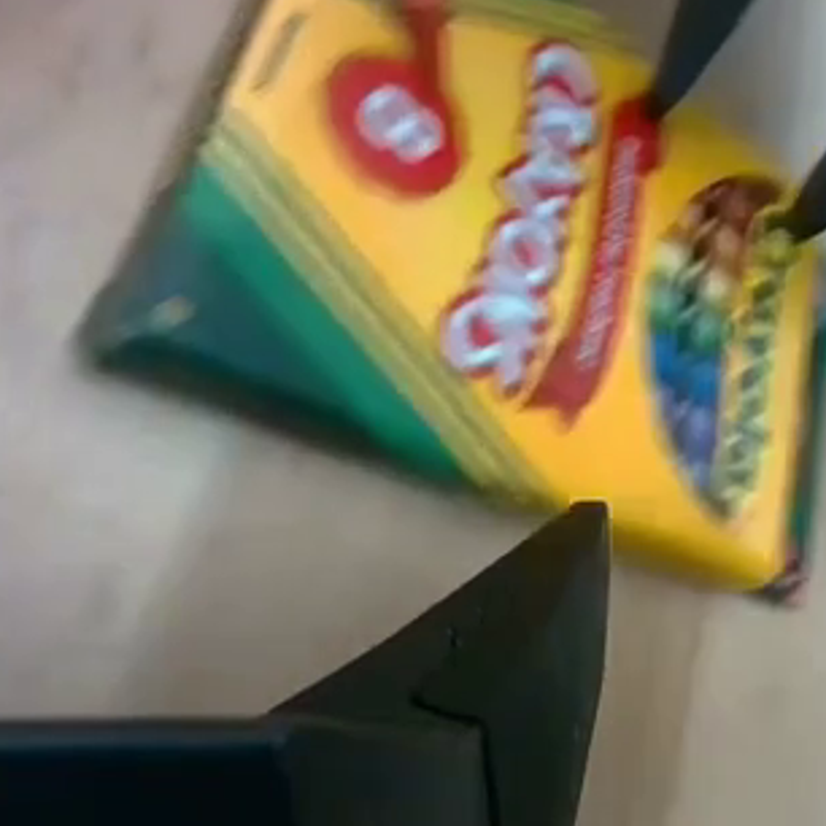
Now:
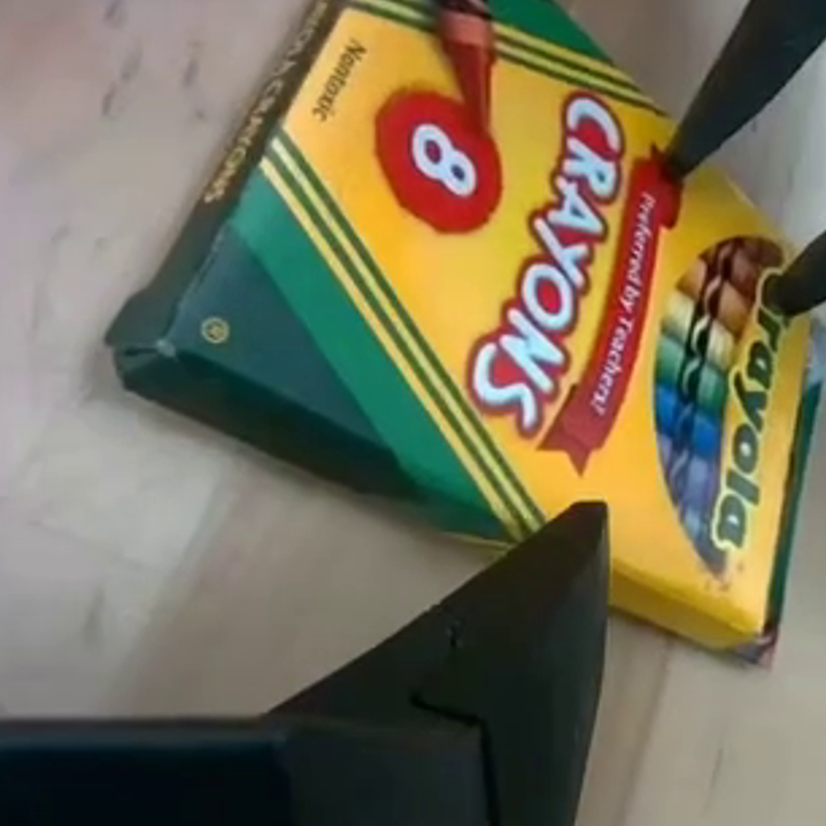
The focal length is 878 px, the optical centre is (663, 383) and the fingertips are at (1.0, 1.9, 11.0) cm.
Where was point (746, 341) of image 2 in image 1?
[747, 282]
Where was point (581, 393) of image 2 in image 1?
[566, 350]
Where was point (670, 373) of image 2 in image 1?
[664, 322]
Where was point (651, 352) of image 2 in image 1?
[643, 302]
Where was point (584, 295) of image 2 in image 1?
[563, 250]
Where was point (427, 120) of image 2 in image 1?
[379, 84]
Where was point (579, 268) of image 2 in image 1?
[555, 222]
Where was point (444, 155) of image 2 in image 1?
[399, 118]
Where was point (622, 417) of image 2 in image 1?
[613, 370]
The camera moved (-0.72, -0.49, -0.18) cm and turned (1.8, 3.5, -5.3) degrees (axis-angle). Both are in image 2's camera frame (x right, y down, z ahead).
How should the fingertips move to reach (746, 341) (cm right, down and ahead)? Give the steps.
In image 1: (747, 282)
Lens distortion: small
Without the rotation = (747, 282) rotated by (-1.8, -3.5, 5.3) degrees = (701, 316)
Parallax in x = 701 - 746 = -45 px
Pixels from centre = 701 - 663 = 38 px
Depth = (focal length × move right - pixels from centre × move ahead) / parallax = (878 × (-0.72) - 38 × (-0.18)) / (-45) = (-632.16 - (-6.84)) / (-45) = -625.32 / (-45) = 13.9 cm
Right of the camera = (x - centre x) × depth / focal length = (746 - 663) × 13.9 / 878 = 1.3 cm
Down from the camera = (y - centre y) × depth / focal length = (341 - 383) × 13.9 / 878 = -0.7 cm
From the fingertips = (right, down, depth) - fingertips = (1.3, -0.7, 13.9) - (1.0, 1.9, 11.0) = (0.3, -2.6, 2.9) cm
Would the fingertips close on that exact spot? no
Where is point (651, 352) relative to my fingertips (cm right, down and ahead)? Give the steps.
In image 1: (643, 302)
Lens distortion: small
Without the rotation = (643, 302) rotated by (-1.8, -3.5, 5.3) degrees = (596, 326)
Parallax in x = 596 - 651 = -55 px
Pixels from centre = 596 - 663 = -67 px
Depth = (focal length × move right - pixels from centre × move ahead) / parallax = (878 × (-0.72) - (-67) × (-0.18)) / (-55) = (-632.16 - 12.06) / (-55) = -644.22 / (-55) = 11.7 cm
Right of the camera = (x - centre x) × depth / focal length = (651 - 663) × 11.7 / 878 = -0.2 cm
Down from the camera = (y - centre y) × depth / focal length = (352 - 383) × 11.7 / 878 = -0.4 cm
From the fingertips = (right, down, depth) - fingertips = (-0.2, -0.4, 11.7) - (1.0, 1.9, 11.0) = (-1.2, -2.3, 0.7) cm
Would the fingertips close on that exact spot? no
